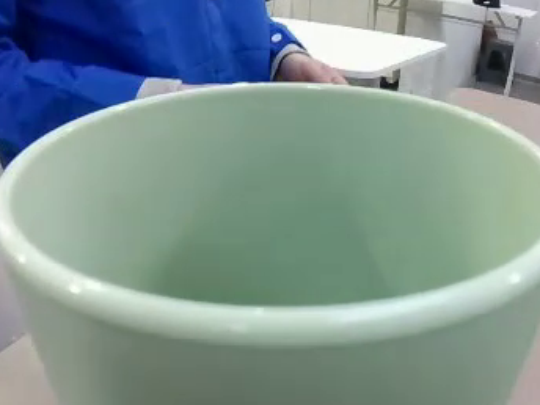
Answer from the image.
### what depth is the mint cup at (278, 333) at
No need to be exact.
5 centimetres

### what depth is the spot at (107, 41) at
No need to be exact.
51 centimetres

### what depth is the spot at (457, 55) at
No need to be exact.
412 centimetres

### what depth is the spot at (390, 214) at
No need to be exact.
11 centimetres

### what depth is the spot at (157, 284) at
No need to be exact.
11 centimetres

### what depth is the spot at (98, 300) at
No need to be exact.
5 centimetres

